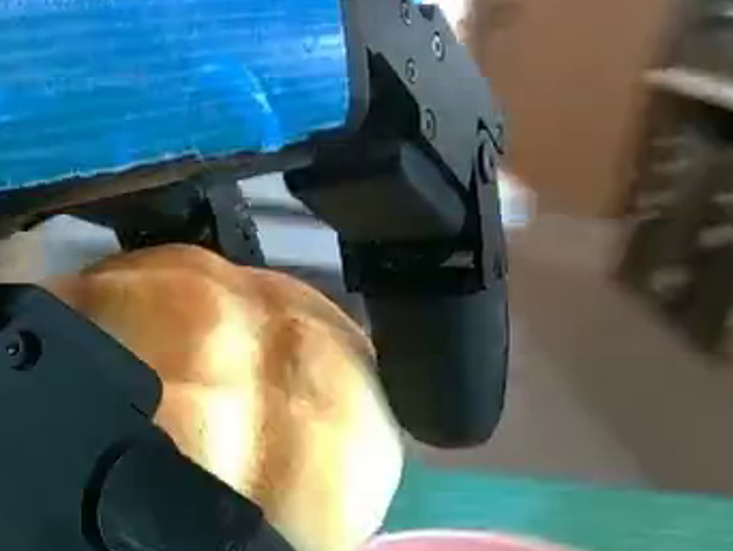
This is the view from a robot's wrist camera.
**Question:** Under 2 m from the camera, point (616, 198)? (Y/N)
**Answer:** N

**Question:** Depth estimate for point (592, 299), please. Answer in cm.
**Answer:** around 329.6 cm

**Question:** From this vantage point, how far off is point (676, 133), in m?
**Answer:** around 3.269 m

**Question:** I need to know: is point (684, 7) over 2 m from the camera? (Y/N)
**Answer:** Y

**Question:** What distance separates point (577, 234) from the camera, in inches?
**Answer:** around 145.8 in

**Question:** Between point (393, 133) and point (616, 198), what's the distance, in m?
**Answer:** around 3.741 m

